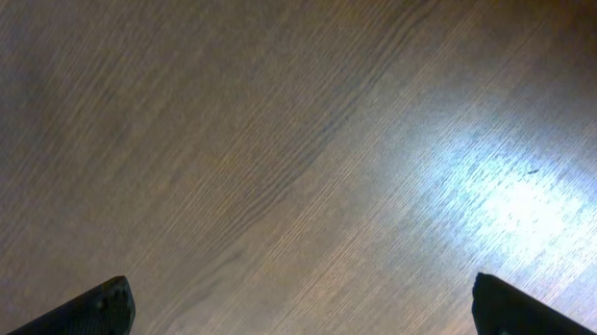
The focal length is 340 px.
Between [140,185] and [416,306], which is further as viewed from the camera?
[416,306]

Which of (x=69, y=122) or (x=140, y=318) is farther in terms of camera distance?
(x=140, y=318)

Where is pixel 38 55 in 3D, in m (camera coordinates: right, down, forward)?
(-0.212, -0.091, 0.271)

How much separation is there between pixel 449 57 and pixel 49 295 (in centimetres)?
42.1

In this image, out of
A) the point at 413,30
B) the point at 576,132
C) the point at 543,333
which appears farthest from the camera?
the point at 576,132

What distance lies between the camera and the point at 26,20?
266 millimetres

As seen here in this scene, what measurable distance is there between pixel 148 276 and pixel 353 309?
198 mm

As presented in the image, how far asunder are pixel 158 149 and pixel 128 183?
0.042 m

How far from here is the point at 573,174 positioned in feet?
1.018

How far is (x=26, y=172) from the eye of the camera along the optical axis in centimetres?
28.8

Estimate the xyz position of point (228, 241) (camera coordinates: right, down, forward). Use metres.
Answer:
(-0.064, 0.068, 0.309)

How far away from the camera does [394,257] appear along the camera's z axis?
1.045ft

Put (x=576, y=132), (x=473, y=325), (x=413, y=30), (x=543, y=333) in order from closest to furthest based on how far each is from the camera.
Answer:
(x=543, y=333), (x=413, y=30), (x=576, y=132), (x=473, y=325)

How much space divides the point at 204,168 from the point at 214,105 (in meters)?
0.055

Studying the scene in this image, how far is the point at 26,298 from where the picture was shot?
0.310 metres

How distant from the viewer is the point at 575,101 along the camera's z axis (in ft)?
0.976

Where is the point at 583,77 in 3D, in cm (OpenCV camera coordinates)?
(24.8, -7.8, 29.4)

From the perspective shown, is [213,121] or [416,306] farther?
[416,306]

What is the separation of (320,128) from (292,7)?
3.95 inches

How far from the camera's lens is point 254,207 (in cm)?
30.4

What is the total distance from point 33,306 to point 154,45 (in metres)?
0.270

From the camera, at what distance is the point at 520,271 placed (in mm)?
327

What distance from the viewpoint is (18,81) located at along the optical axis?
274 mm
